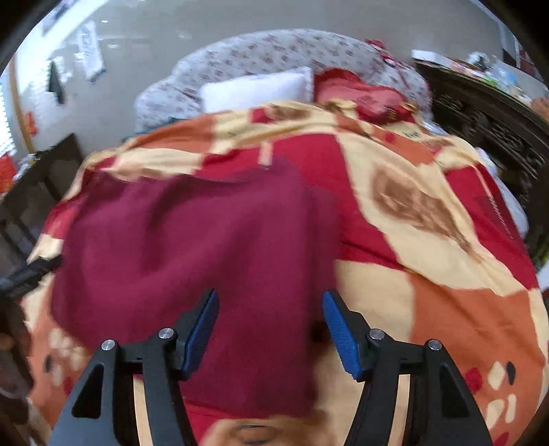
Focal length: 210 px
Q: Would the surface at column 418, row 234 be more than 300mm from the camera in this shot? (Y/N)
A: N.
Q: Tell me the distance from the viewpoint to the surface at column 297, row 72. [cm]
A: Approximately 56.7cm.
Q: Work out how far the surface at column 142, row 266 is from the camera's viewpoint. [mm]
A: That's 175mm.
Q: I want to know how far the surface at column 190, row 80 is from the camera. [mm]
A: The camera is 629mm from the surface at column 190, row 80.
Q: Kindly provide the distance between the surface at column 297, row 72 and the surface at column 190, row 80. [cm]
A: The distance is about 42.6cm.
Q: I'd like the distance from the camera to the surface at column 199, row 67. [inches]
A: The depth is 23.5in.
